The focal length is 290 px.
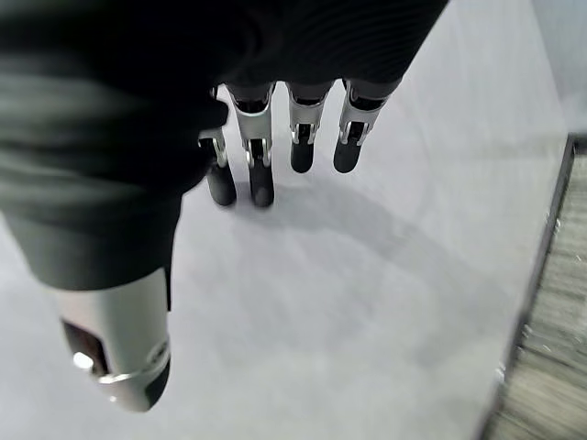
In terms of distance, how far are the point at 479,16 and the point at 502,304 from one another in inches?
16.33

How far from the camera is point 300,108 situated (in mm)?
121

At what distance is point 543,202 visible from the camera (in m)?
0.509

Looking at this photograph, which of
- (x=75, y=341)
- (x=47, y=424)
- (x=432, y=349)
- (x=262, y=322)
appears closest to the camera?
(x=75, y=341)

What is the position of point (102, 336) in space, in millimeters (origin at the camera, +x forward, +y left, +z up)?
(63, 38, -22)

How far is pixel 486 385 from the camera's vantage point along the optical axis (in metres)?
0.492

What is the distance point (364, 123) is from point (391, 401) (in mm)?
319

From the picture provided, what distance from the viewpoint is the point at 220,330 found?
185 mm

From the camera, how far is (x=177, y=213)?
0.067m

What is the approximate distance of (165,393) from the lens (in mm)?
170

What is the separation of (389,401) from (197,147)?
0.361m

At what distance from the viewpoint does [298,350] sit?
0.749ft

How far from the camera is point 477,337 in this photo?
44.0 cm

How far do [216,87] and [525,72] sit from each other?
0.503 meters

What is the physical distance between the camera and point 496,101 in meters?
0.355

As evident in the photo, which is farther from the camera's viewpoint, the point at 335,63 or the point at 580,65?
the point at 580,65

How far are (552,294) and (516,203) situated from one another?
18.1 centimetres

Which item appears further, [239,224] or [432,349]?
[432,349]

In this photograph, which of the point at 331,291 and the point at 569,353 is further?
the point at 569,353

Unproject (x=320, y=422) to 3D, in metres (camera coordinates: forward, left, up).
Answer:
(0.260, -0.036, -0.169)

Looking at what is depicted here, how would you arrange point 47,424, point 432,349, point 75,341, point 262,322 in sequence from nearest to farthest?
point 75,341, point 47,424, point 262,322, point 432,349

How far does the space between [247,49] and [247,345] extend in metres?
0.180

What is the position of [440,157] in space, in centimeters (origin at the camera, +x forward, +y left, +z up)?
(30.3, -16.7, 8.0)
